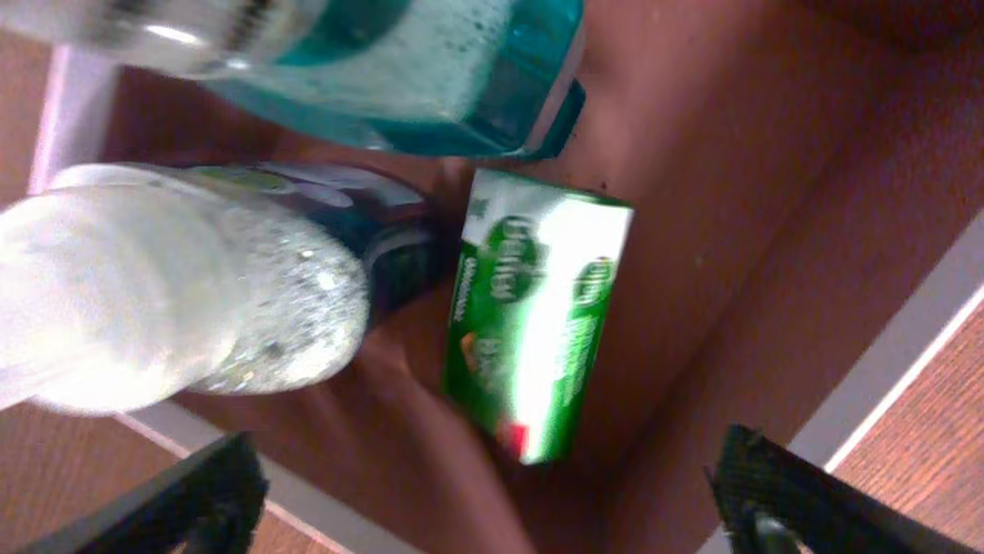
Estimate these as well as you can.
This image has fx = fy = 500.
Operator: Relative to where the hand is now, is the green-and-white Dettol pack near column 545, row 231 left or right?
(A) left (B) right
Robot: B
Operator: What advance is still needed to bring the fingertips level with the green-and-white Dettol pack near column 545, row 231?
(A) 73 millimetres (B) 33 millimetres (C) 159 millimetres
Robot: A
